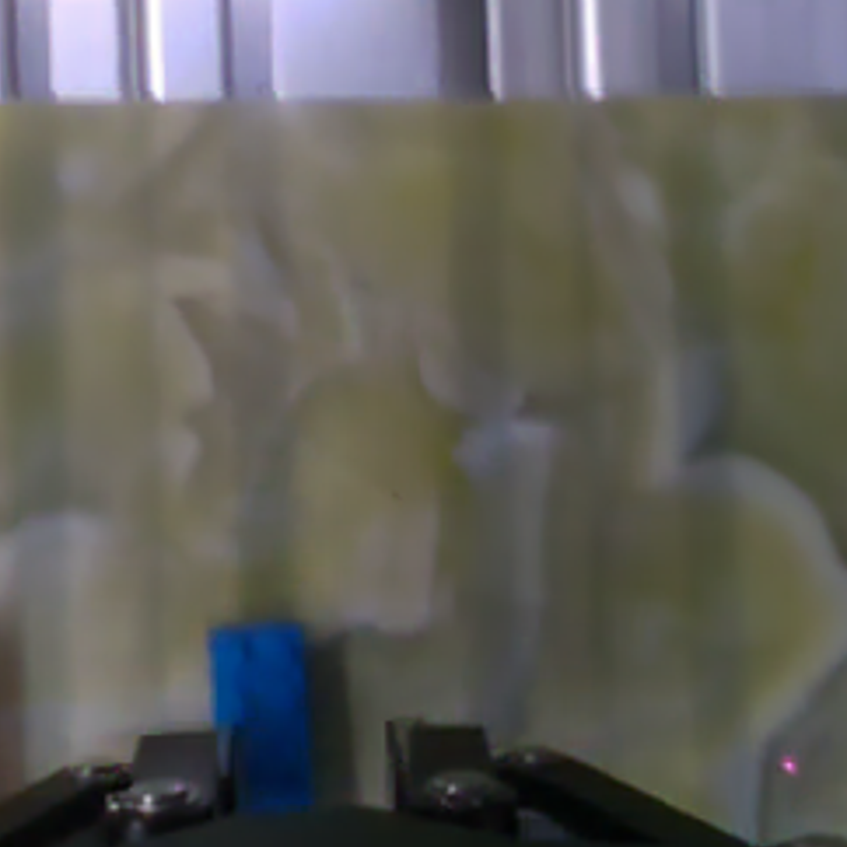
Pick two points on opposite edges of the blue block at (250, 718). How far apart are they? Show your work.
True size ≈ 1.6 cm
Endpoints: (215, 721), (309, 714)
Size in the image = √((309 - 215)² + (721 - 714)²) = 94 px
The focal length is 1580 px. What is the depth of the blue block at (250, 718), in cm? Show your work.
Distance = focal length · true size / size in the image = 1580 · 1.6 / 94 = 26.9 cm
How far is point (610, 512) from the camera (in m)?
0.284
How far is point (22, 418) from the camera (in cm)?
28.0
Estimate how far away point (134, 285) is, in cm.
28.3
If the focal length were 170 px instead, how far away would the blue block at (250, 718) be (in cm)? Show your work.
Distance = focal length · true size / size in the image = 170 · 1.6 / 94 = 2.9 cm
